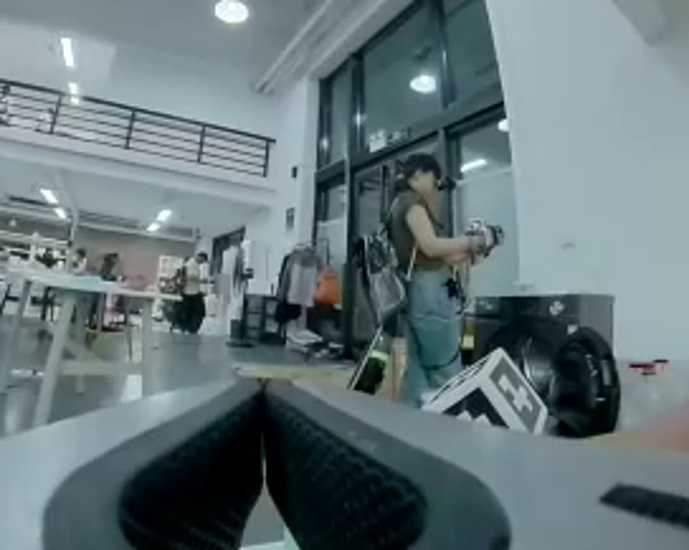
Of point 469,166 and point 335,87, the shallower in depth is point 469,166.
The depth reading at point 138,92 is 5.3 m.
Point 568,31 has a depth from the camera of 2.4 m.
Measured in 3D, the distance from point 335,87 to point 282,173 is 1.7 m.
